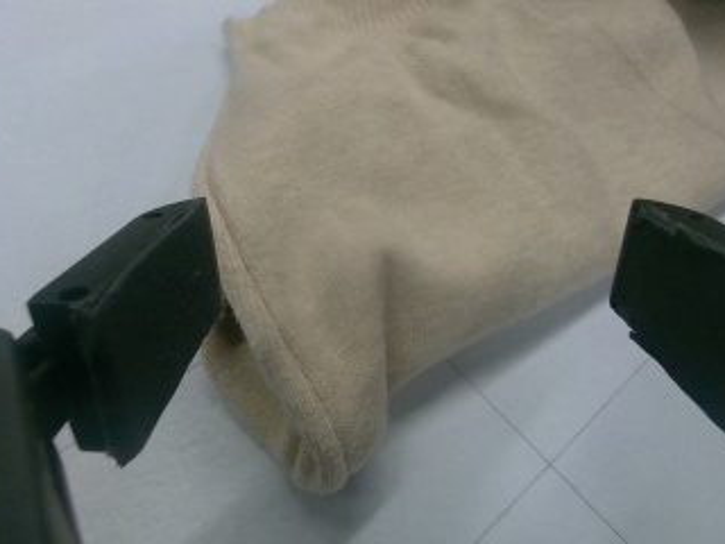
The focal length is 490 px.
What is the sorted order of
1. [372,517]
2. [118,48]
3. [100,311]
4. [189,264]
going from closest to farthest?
[100,311] < [189,264] < [372,517] < [118,48]

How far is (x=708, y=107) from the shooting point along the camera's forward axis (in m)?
0.21

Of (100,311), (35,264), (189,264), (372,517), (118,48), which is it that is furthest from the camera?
(118,48)

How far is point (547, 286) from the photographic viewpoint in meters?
0.16

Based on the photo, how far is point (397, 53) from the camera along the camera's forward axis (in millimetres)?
198

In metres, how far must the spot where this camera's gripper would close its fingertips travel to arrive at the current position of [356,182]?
0.05

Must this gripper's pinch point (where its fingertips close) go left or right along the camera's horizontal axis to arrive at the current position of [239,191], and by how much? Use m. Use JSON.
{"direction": "left", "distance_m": 0.043}

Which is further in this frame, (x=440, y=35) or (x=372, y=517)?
(x=440, y=35)

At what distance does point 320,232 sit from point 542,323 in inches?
3.31

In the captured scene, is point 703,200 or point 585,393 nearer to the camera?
point 585,393

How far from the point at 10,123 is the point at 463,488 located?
0.796ft

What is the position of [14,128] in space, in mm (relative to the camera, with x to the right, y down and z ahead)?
(-154, -64, 224)

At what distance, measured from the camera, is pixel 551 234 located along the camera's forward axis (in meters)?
0.16

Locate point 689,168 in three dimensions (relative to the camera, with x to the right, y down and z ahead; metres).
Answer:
(0.133, -0.042, 0.192)

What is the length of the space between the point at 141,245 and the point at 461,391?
0.11 meters

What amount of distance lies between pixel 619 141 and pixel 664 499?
13.2 cm

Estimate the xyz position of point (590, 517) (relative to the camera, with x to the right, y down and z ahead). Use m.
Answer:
(0.063, 0.068, 0.132)

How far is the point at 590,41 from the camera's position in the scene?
0.21 m

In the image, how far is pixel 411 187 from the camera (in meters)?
0.16

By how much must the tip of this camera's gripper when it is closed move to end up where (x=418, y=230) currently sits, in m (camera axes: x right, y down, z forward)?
(0.007, -0.008, 0.038)

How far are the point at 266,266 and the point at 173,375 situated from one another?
42mm

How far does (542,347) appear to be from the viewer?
0.16m

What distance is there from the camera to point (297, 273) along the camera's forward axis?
122 millimetres

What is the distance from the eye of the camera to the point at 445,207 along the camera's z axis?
6.21 inches

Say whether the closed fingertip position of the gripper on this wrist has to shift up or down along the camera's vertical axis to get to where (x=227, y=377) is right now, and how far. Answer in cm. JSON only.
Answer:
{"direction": "down", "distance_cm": 3.5}

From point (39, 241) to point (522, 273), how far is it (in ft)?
0.57
